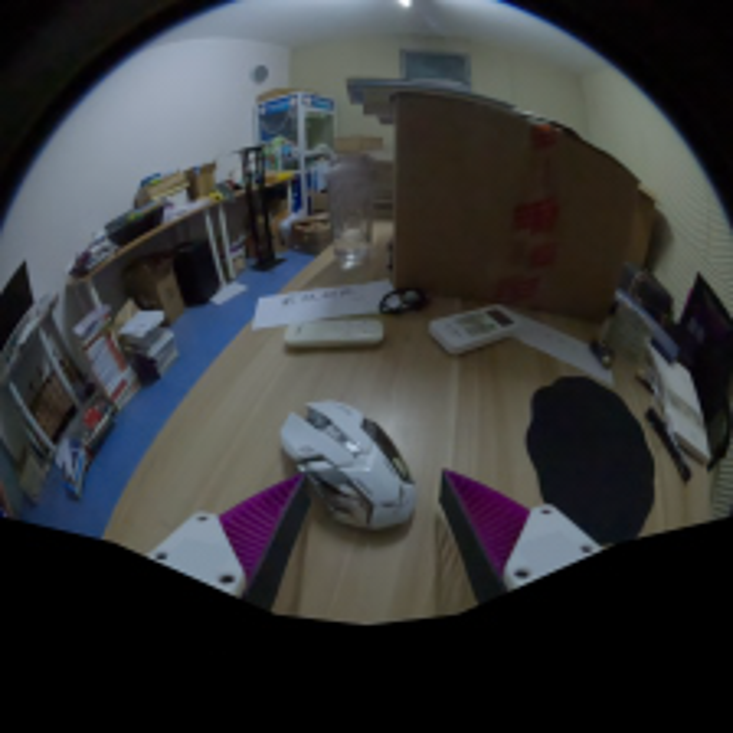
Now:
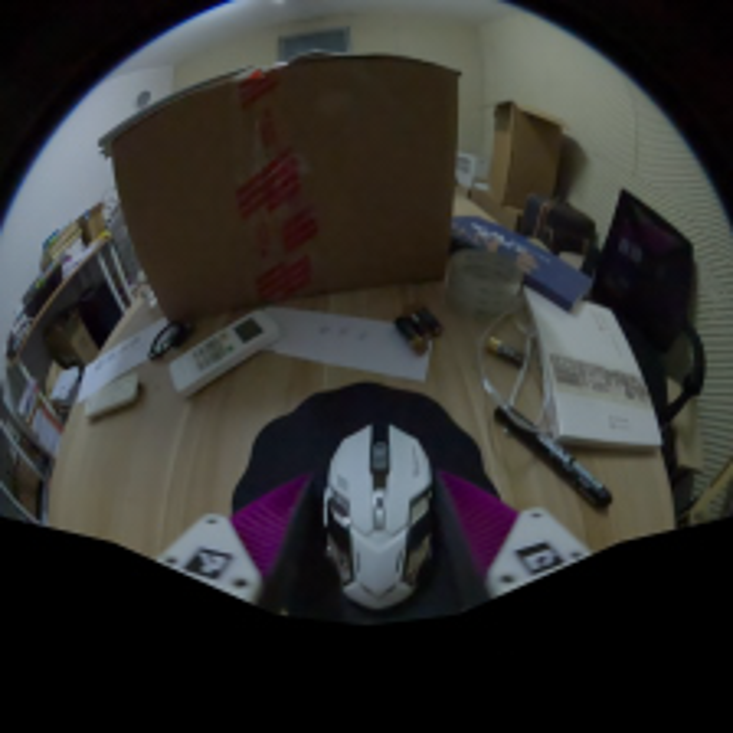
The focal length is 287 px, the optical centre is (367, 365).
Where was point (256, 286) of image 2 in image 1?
[495, 285]
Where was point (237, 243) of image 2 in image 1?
[499, 246]
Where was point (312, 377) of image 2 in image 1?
[554, 366]
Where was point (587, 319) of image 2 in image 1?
[678, 372]
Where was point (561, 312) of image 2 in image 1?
[666, 363]
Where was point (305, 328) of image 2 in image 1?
[534, 331]
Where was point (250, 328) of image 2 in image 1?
[500, 317]
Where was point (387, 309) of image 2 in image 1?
[582, 334]
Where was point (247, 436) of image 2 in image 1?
[523, 396]
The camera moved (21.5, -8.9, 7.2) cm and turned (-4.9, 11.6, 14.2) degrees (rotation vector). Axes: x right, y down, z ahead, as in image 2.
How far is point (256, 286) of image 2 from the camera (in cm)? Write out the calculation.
Same point in image 1: (495, 285)
Lens distortion: too large to triangulate
Depth ≈ 33.6 cm
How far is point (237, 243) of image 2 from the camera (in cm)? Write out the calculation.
Same point in image 1: (499, 246)
Lens distortion: too large to triangulate
Depth ≈ 28.6 cm
